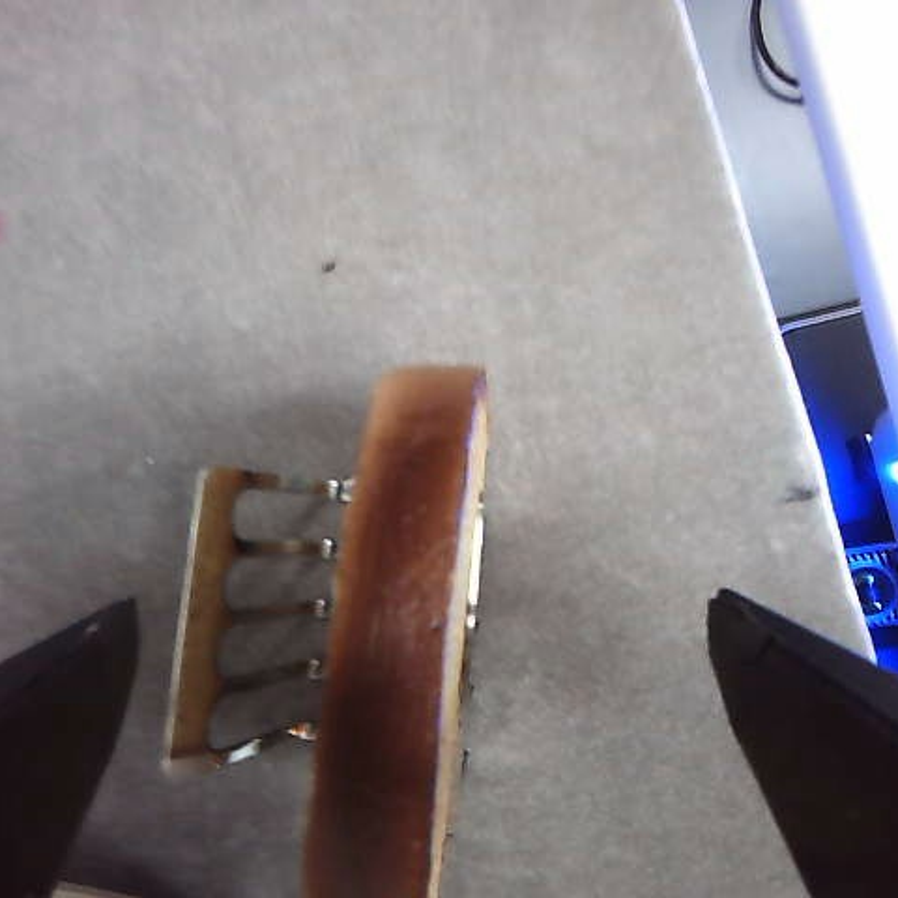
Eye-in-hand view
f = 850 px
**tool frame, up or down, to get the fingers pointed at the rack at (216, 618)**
down

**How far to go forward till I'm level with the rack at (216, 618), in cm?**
8.3 centimeters

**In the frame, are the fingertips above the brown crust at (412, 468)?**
no

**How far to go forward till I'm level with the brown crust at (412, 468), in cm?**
0.8 centimeters

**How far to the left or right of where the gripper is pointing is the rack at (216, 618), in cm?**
5.6 centimeters to the left

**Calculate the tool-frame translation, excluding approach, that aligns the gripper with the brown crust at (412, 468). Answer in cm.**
0.2 centimeters to the left, then 2.3 centimeters up

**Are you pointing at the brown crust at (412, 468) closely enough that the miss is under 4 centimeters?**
yes

